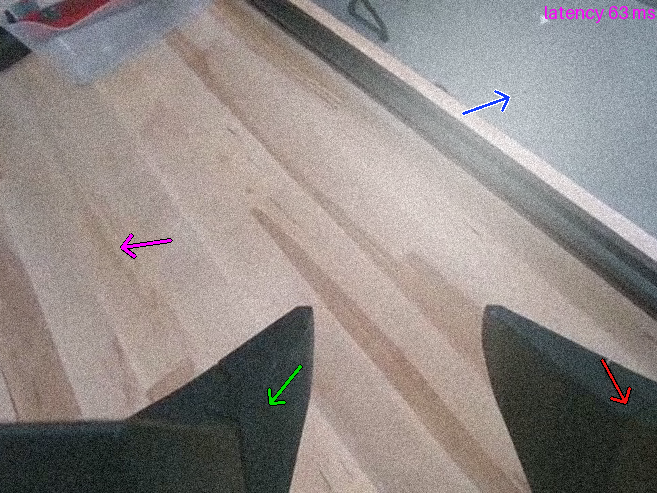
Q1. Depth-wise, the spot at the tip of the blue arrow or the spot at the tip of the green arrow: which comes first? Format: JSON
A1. {"value": "spot at the tip of the green arrow"}

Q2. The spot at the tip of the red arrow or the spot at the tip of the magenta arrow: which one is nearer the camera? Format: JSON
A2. {"value": "spot at the tip of the red arrow"}

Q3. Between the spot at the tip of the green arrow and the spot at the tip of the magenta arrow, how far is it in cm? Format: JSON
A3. {"value_cm": 34.9}

